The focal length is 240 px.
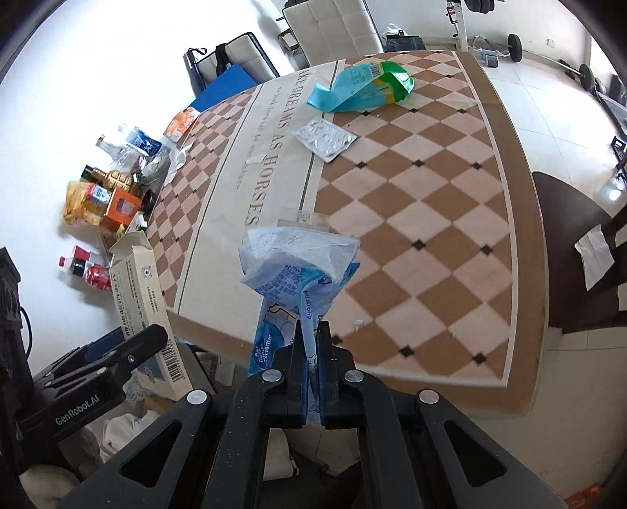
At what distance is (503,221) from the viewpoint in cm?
25.6

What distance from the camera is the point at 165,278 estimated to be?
0.493m

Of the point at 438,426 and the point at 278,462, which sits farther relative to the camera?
the point at 278,462

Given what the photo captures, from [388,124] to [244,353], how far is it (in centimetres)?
46.5

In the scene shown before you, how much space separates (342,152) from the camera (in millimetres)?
393

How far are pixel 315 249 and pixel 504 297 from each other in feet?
0.891

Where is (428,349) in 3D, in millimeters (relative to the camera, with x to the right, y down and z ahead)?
(138, 104, 257)

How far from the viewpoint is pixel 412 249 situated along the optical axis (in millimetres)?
303

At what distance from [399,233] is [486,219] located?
131 millimetres

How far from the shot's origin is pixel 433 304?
0.273 meters

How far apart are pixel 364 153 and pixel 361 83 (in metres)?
0.159

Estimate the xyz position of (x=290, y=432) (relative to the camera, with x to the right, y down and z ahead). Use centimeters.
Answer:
(-11.2, 80.5, 94.5)

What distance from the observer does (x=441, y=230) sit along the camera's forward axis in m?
0.293

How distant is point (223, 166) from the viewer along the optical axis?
1.730 feet

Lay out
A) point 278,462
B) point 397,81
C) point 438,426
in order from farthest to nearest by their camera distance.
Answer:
point 278,462, point 397,81, point 438,426

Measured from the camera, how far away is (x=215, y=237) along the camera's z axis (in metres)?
0.456

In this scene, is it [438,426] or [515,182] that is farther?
[515,182]
